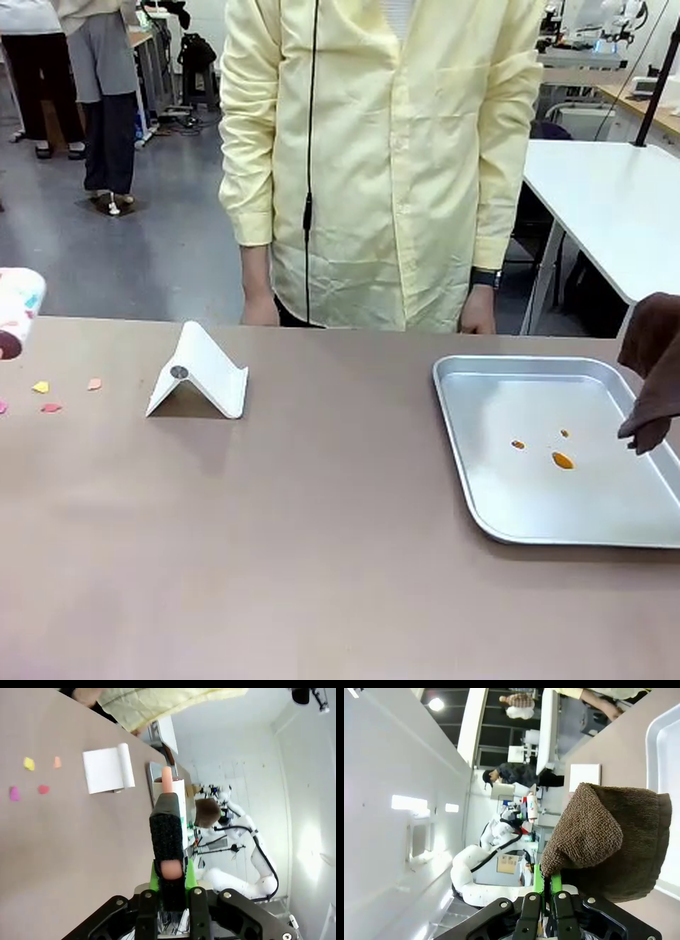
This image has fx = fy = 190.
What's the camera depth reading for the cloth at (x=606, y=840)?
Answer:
about 11.3 centimetres
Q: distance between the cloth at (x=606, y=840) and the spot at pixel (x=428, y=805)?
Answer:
about 348.2 centimetres
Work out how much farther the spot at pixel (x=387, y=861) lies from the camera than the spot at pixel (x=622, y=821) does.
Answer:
about 189.3 centimetres
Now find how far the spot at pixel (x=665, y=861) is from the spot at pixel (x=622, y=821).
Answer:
about 27.9 centimetres
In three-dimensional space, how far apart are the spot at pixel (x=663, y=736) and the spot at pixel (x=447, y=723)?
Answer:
about 639.0 centimetres
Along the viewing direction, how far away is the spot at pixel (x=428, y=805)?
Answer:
about 323.8 centimetres
